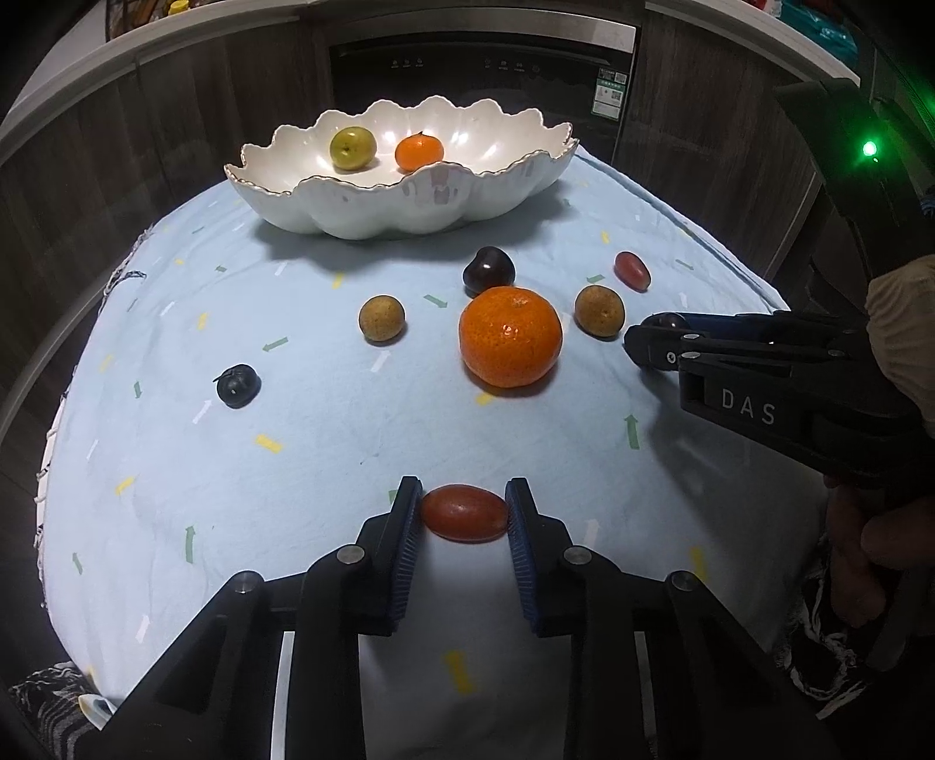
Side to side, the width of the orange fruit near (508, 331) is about 0.042 m.
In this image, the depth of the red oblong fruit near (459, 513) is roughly 0.109 m.
